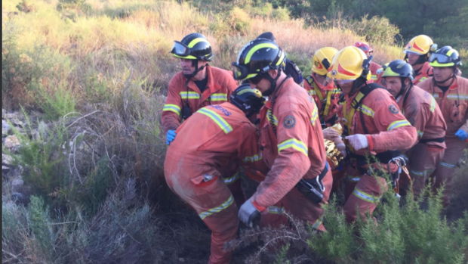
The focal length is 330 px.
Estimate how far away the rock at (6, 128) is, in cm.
597.7
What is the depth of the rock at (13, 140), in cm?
554.7
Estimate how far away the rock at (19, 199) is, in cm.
401.6
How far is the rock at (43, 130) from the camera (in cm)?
423.8
